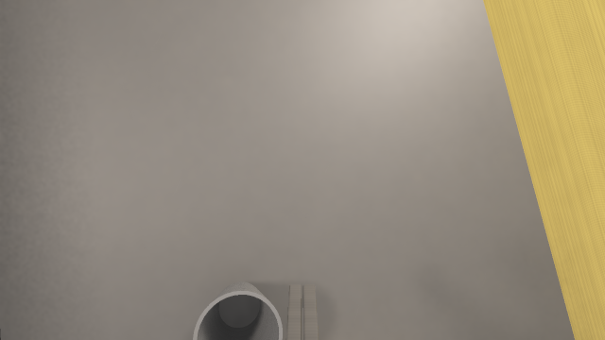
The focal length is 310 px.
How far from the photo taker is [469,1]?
451 millimetres

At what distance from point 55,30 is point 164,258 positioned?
274 mm

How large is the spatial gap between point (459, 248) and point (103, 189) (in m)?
0.418

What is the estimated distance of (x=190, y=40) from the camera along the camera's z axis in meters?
0.360

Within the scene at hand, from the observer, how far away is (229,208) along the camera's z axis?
339 mm

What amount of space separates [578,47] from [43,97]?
2.547ft

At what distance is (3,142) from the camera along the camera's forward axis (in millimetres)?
307

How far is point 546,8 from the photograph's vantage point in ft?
1.833

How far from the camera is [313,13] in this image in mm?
397

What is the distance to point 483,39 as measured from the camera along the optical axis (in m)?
0.445

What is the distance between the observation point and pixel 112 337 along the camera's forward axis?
0.982ft

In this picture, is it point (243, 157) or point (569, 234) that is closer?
point (243, 157)

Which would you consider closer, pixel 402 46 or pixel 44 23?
pixel 44 23

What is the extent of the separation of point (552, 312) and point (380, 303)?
240 mm

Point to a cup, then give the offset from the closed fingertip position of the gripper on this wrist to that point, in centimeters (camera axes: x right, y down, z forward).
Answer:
(239, 316), offset (-6.6, 9.5, 18.4)

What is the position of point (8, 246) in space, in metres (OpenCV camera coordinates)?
(-0.283, 0.073, 0.294)

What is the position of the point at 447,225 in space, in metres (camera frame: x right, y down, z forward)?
(0.184, 0.070, 0.388)
